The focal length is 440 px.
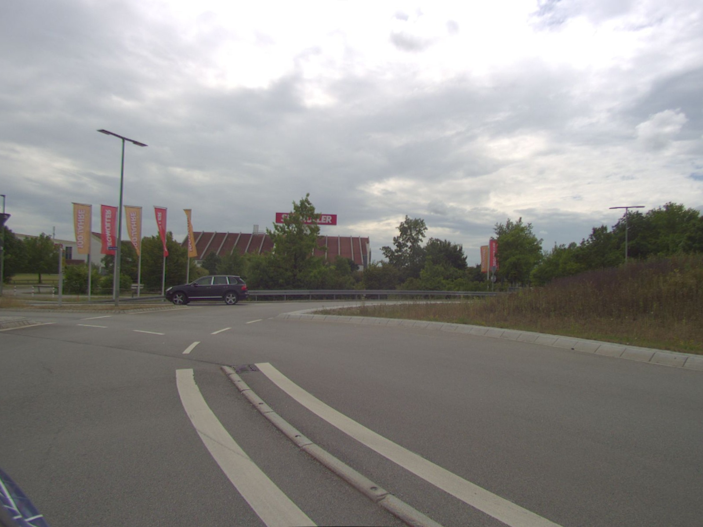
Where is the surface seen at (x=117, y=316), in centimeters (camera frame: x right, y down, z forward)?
(-910, 202, 1694)

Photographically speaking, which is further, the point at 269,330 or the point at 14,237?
the point at 14,237

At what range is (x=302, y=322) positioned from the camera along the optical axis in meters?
15.4

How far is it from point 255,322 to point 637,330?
11.8m

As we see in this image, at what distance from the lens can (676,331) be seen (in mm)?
11906

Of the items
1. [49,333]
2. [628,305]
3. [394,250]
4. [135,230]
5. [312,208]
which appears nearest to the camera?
[49,333]

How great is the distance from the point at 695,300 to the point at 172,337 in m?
15.5

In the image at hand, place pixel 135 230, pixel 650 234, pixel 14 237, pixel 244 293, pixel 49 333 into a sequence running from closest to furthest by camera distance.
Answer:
pixel 49 333 < pixel 244 293 < pixel 135 230 < pixel 650 234 < pixel 14 237

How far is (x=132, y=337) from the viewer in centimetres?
1087

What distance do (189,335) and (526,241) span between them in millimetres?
60537

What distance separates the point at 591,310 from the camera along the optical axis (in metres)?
15.2

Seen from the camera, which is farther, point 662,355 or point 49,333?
point 49,333

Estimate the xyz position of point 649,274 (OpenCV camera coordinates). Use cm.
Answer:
(1078, 38, 1602)

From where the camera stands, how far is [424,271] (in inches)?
2017

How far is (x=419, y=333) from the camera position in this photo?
11.9 metres

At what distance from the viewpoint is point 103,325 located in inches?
543

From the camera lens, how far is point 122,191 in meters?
21.0

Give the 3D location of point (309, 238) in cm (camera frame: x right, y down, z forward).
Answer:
(-383, -222, 3976)

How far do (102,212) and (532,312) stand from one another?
34.1 metres

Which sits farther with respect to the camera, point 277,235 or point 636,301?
point 277,235

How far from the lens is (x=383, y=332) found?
12.2 meters

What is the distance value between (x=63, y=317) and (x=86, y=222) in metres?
23.2

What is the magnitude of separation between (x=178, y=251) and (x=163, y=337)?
189 feet
